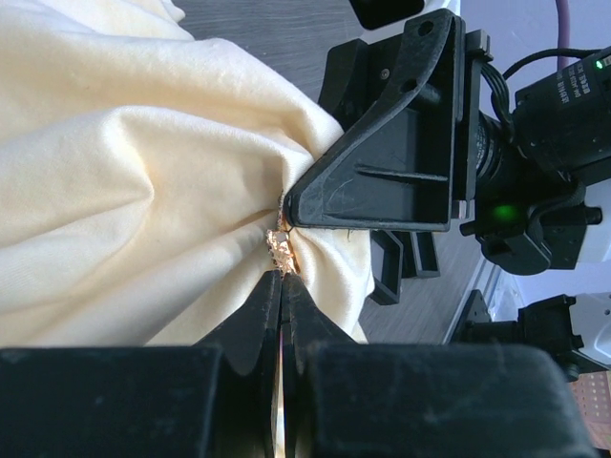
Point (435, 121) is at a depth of 18.9 centimeters.
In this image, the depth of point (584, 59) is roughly 22.2 centimeters.
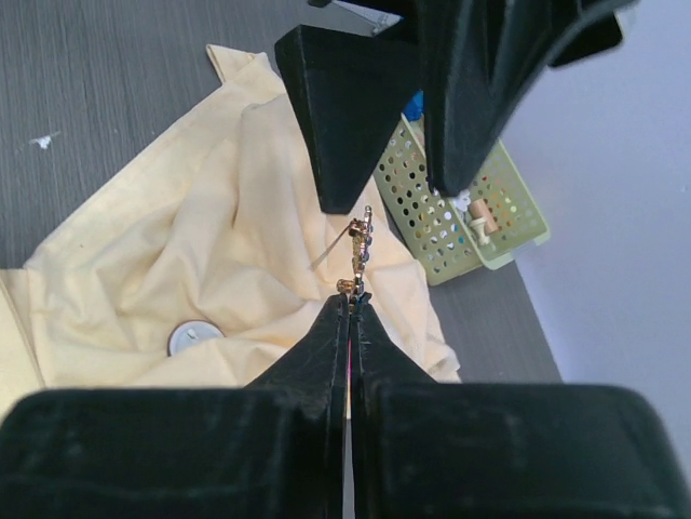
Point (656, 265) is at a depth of 58.1 centimeters.
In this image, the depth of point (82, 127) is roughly 35.8 centimeters.
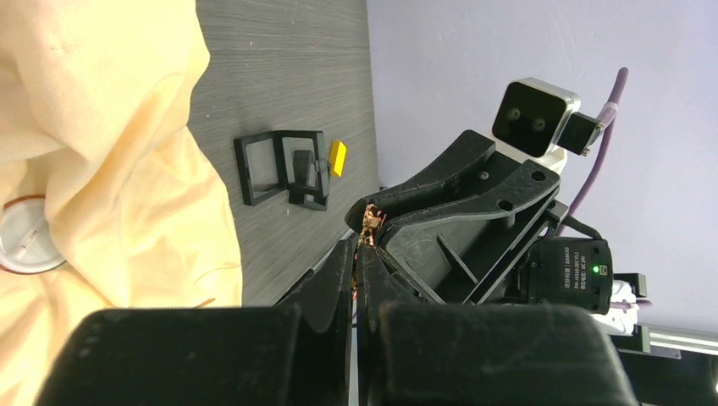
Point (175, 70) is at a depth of 18.7 centimeters.
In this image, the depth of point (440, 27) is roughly 66.2 centimeters.
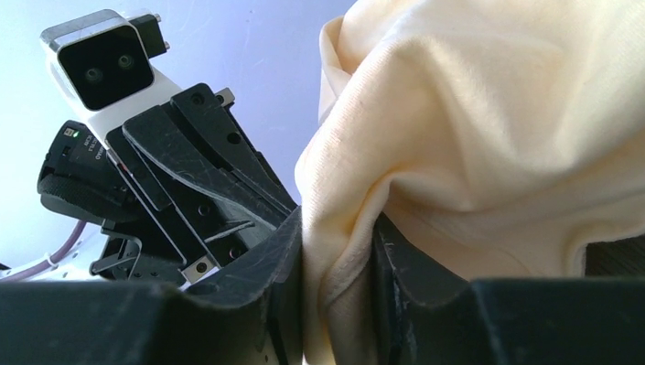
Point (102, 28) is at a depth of 21.1 centimeters.
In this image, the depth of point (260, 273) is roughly 8.5 centimeters.
